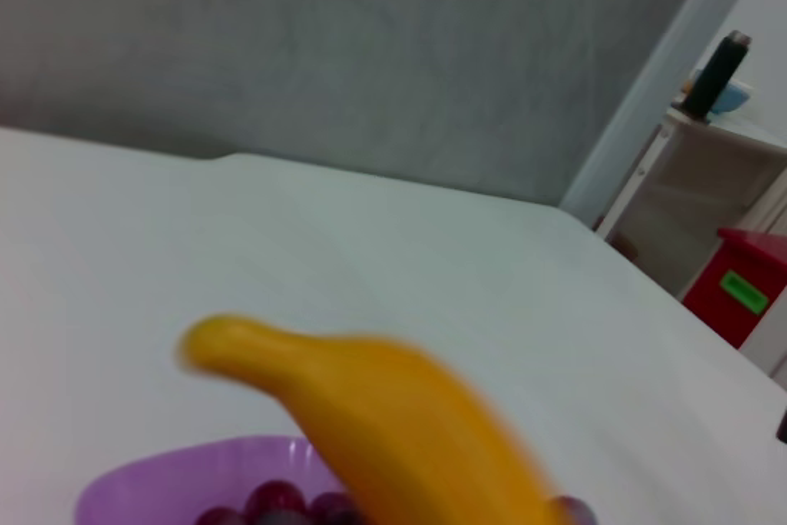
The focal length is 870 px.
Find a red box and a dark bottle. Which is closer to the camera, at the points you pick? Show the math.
Red box: pixel (737, 287), depth ≈ 143.4 cm
Dark bottle: pixel (718, 73), depth ≈ 165.5 cm
Compare the depths: 143.4 < 165.5
Closer to the camera: red box
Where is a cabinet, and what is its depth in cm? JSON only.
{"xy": [694, 195], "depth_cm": 175.6}
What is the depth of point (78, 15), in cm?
52.6
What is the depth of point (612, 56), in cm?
74.2
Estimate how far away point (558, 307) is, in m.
0.603
